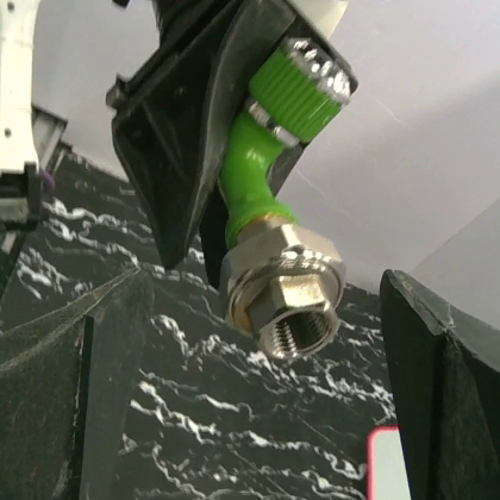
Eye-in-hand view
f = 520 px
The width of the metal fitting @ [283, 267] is 1.5 inches.
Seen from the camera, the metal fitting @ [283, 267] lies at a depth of 6.1 inches.
